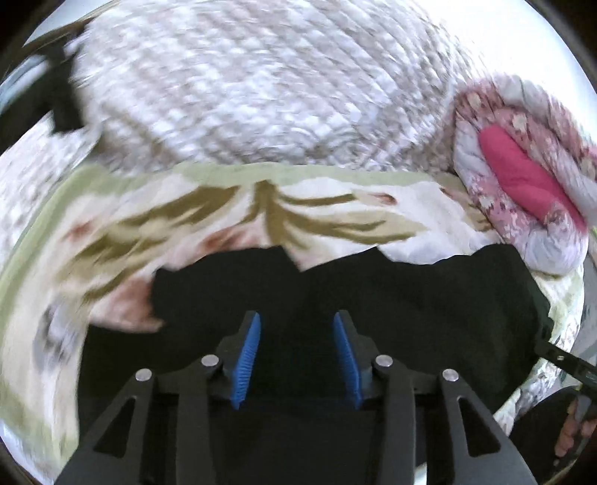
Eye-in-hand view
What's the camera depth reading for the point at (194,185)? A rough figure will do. 32 centimetres
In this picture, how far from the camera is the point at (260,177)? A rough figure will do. 36 centimetres
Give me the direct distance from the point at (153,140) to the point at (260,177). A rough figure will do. 23 centimetres
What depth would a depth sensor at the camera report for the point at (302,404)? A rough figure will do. 15 centimetres
